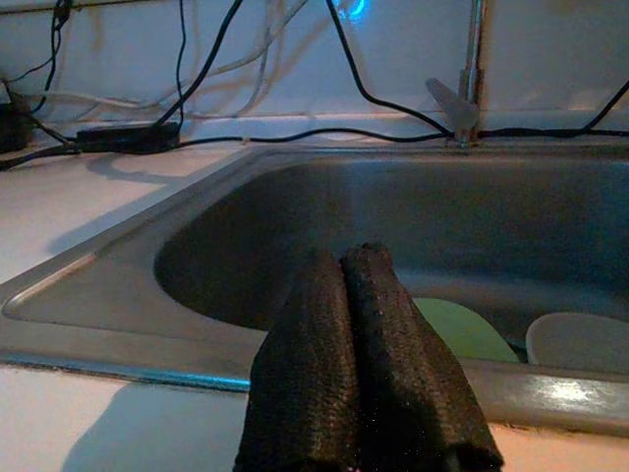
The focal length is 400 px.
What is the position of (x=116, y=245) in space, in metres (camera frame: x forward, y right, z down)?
(0.238, -0.121, 0.008)

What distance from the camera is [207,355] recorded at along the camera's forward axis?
13.6 centimetres

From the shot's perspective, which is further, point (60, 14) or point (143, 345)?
point (60, 14)

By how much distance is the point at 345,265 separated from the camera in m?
0.088

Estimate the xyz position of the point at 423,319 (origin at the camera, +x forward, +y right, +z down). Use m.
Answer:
(0.072, 0.020, 0.016)

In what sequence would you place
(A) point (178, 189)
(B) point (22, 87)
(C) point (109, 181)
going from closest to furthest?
(A) point (178, 189)
(C) point (109, 181)
(B) point (22, 87)

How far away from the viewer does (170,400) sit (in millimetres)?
121

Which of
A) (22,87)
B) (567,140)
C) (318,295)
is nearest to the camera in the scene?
(318,295)

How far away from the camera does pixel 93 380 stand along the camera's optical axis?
133mm

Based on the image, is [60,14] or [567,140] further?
[60,14]

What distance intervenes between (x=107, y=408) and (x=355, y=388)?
9.8cm

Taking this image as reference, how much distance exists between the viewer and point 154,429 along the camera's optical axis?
4.45 inches

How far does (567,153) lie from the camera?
0.422 meters

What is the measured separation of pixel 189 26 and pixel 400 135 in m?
0.319

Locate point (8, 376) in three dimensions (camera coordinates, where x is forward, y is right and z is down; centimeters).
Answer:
(13.7, -10.8, 5.1)

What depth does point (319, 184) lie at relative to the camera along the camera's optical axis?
46.8 cm

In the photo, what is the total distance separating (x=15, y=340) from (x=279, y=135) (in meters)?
0.449

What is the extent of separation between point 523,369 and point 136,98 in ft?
2.041

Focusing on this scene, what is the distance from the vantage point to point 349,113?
1.785 feet

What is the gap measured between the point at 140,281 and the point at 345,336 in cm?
16.0

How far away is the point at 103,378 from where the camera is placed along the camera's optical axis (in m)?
0.134

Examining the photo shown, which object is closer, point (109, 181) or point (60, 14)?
point (109, 181)
